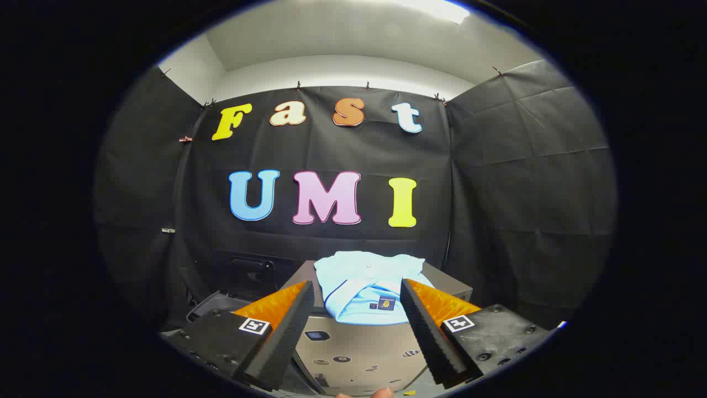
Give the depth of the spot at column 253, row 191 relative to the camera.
Roughly 0.893 meters.

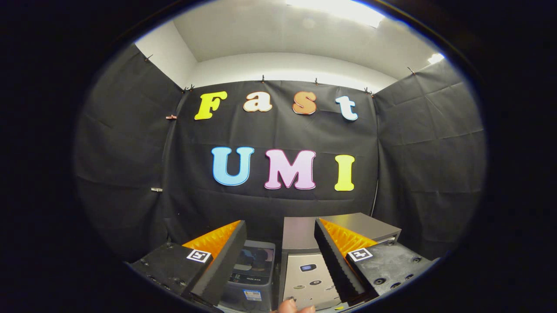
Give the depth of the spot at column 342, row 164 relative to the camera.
Roughly 1.044 meters.

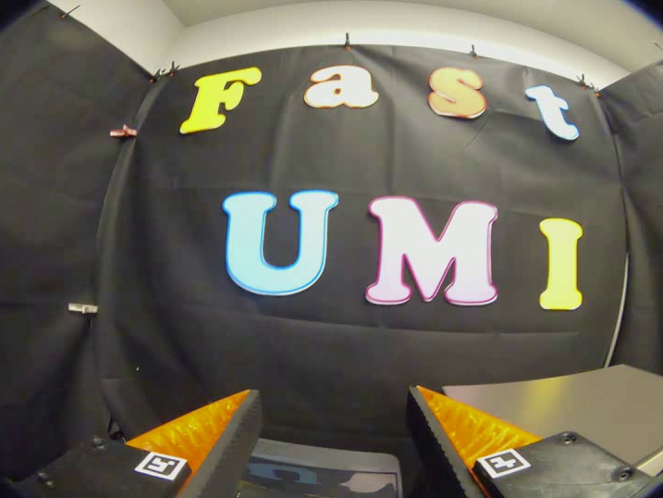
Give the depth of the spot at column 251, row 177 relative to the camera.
Roughly 0.874 meters.

